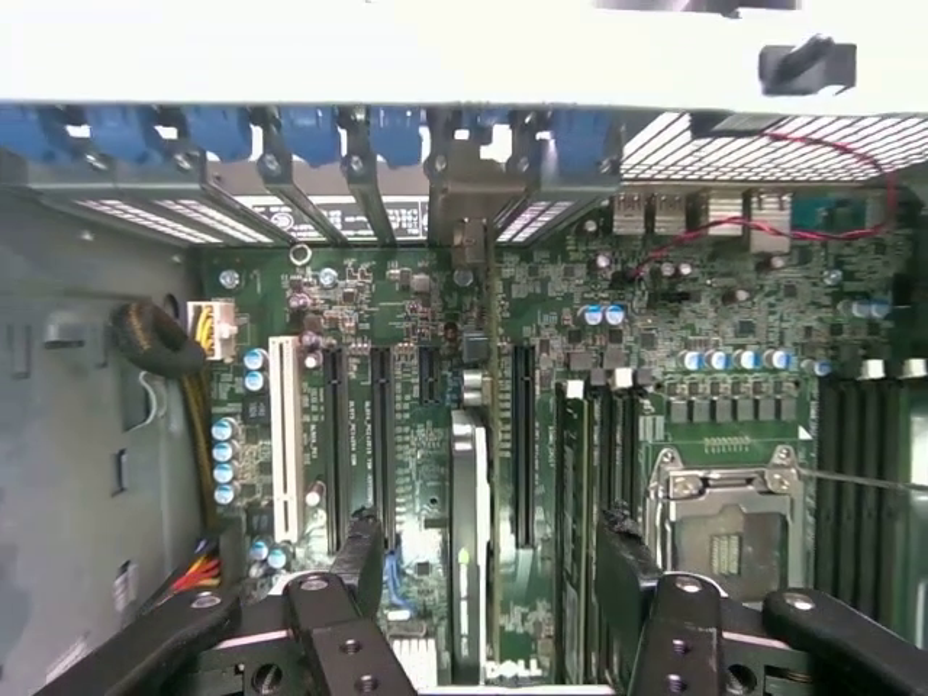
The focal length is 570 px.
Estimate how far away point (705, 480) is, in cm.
26.0
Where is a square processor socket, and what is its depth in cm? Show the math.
Pixel: (727, 525)
Endpoints: (645, 524), (804, 524)
Size in pixels = 804 − 645 = 159 px
Actual size ≈ 7.7 cm
Depth = focal length × actual size / size in pixels = 570 × 7.7 / 159 = 27.6 cm
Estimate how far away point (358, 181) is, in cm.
14.1
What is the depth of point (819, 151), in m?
0.183
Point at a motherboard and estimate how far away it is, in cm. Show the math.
Pixel: (595, 370)
Endpoints: (216, 463), (818, 428)
Size in pixels = √((818 − 216)² + (463 − 428)²) = 603 px
Actual size ≈ 27.3 cm
Depth = focal length × actual size / size in pixels = 570 × 27.3 / 603 = 25.8 cm
